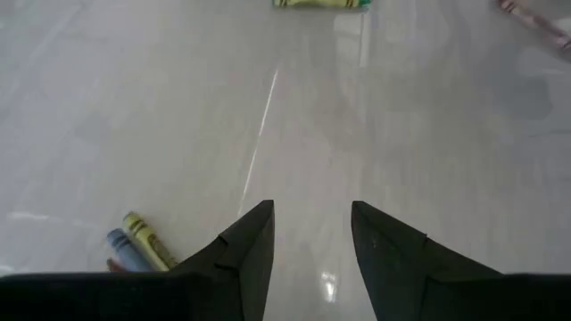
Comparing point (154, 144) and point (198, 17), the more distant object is point (198, 17).
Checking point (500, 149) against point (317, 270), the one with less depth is point (317, 270).
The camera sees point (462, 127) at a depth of 0.211 metres.
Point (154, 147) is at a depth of 0.192 metres.
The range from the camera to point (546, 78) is 0.238 metres.
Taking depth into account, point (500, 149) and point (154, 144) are 0.240 metres apart.
